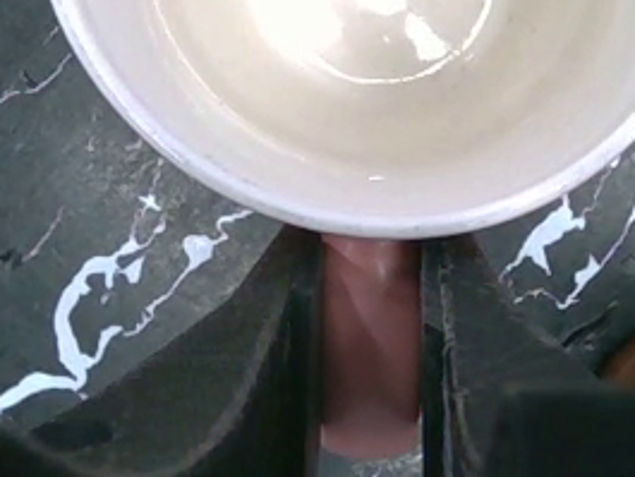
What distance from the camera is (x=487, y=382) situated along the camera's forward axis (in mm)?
87

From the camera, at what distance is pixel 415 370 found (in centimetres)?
13.9

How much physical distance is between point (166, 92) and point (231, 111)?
1.1 centimetres

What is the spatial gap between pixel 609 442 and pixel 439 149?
10.7 centimetres

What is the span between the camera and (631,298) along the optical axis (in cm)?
23.5

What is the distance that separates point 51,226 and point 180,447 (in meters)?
0.177

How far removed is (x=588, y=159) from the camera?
12.0 cm

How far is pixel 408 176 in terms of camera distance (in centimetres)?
13.3

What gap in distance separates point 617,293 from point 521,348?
0.147m

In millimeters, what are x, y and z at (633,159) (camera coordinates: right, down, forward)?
(72, -18, 228)

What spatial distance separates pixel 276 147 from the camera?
5.25 inches

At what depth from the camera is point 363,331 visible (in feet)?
0.448

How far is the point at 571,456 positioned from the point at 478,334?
0.067 metres

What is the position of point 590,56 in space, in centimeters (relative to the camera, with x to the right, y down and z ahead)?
(3.5, -2.3, 13.0)

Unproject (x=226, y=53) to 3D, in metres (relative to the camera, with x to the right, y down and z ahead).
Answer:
(-0.012, -0.025, 0.138)

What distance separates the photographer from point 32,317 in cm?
24.7

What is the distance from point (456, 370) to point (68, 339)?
0.563ft

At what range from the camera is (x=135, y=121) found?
0.118 meters
